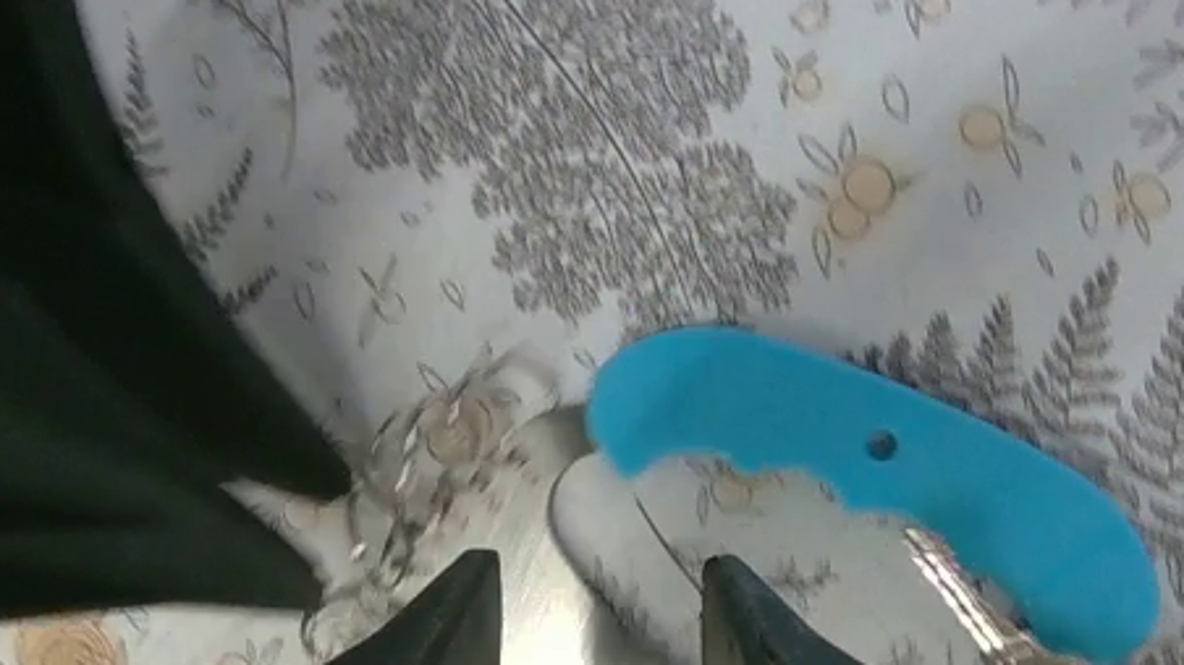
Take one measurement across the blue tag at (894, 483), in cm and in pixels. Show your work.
True size ≈ 11.4 cm
Edges: (605, 366), (1156, 590)
Size in pixels = √((1156 - 605)² + (590 - 366)²) = 595 px
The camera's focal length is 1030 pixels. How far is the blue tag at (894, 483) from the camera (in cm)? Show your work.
Distance = focal length · true size / size in pixels = 1030 · 11.4 / 595 = 19.7 cm
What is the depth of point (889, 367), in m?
0.20
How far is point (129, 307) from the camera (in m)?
0.18
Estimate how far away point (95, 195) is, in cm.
16.6
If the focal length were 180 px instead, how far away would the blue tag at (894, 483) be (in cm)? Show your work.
Distance = focal length · true size / size in pixels = 180 · 11.4 / 595 = 3.4 cm
